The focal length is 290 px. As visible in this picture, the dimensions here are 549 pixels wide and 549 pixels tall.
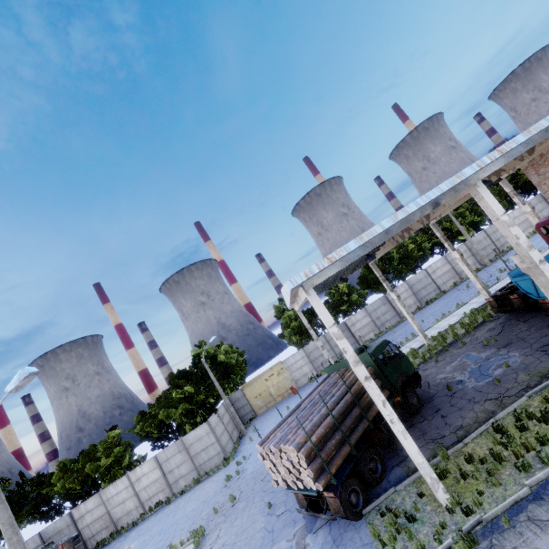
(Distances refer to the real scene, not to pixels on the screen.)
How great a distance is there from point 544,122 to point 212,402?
3070 cm

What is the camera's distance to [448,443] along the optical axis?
35.6ft

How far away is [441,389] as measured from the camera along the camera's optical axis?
49.0 ft

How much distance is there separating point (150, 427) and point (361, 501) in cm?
2516

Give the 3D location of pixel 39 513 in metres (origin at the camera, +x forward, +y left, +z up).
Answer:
(30.49, 24.58, -25.06)

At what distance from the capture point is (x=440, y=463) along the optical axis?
10.3m

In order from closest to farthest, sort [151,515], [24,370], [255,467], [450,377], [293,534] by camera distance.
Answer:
[24,370]
[293,534]
[450,377]
[255,467]
[151,515]

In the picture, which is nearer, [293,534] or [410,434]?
[293,534]

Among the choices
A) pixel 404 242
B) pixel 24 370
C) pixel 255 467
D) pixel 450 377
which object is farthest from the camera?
pixel 404 242

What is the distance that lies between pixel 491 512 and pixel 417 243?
35449 mm

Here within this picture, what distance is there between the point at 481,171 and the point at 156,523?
2982 cm

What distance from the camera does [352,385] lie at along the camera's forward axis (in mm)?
12668

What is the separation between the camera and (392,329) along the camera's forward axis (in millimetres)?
33732

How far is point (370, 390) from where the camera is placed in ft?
29.7

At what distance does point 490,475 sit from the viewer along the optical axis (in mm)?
8557

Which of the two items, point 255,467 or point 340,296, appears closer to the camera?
point 255,467

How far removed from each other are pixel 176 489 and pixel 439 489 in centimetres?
2479

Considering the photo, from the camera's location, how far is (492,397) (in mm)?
11857

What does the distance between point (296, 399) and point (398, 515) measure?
21742mm

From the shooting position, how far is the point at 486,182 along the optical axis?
13091mm

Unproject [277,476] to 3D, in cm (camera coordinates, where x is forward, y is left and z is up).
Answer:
(1154, -14, -816)

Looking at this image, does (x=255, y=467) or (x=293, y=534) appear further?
(x=255, y=467)

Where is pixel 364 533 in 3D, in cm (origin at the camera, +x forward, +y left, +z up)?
(947, -301, -863)
